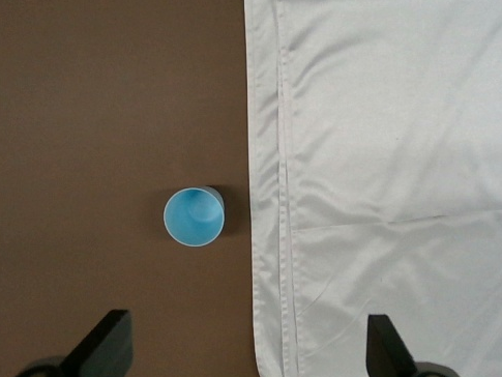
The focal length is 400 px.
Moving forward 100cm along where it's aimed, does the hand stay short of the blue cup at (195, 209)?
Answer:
no
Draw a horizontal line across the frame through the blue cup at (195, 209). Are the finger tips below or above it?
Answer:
below
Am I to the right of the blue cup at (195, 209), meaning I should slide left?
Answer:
yes
